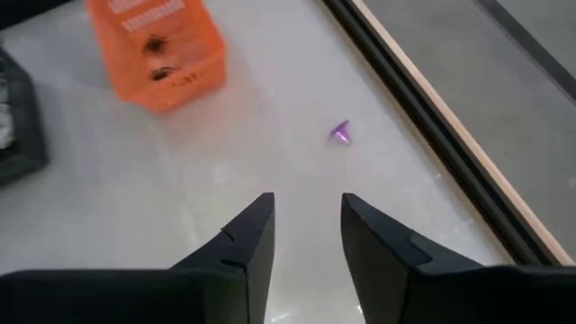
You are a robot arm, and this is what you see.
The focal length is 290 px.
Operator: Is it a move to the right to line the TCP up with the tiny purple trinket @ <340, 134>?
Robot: yes
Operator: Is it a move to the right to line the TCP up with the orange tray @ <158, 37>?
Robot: no
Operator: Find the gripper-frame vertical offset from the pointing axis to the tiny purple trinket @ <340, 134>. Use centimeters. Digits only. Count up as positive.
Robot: -2.5
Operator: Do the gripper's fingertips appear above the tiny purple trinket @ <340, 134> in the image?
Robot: no
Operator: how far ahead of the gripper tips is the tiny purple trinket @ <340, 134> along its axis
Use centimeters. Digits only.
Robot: 19.4
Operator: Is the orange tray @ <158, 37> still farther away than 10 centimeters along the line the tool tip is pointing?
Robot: yes
